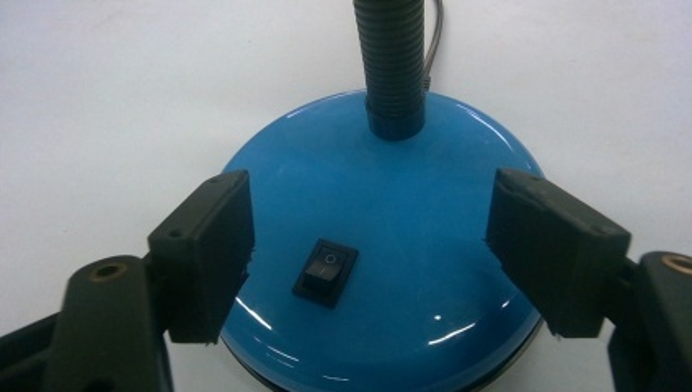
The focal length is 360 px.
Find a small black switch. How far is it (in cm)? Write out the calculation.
Pixel: (327, 267)
Opposite edges: (313, 299), (337, 246)
Span in pixels = sqrt((337 - 313)**2 + (299 - 246)**2) = 58 px
True span ~ 1.9 cm
Distance = focal length * true span / span in pixels = 360 * 1.9 / 58 = 11.8 cm
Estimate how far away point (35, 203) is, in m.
0.194
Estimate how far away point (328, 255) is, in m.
0.119
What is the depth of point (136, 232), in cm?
17.1
